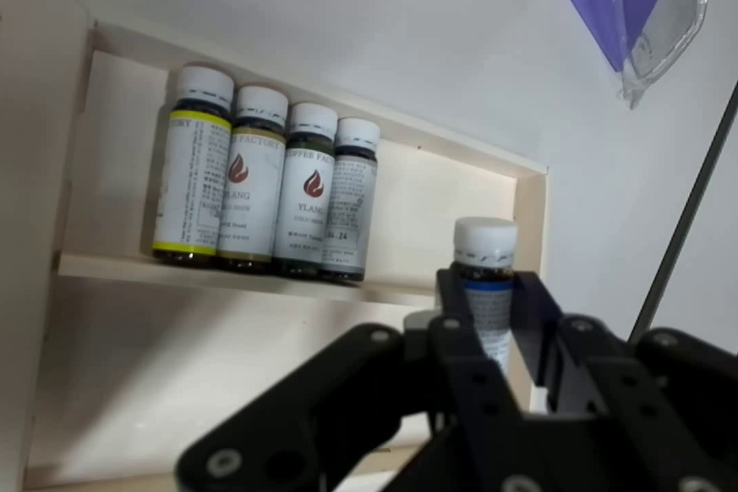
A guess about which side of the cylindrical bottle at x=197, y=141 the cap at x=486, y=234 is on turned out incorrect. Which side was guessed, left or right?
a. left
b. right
a. left
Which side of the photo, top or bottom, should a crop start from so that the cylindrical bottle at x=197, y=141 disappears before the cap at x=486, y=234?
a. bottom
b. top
b. top
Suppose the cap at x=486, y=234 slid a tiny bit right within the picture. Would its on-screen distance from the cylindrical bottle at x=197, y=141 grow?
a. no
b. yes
b. yes
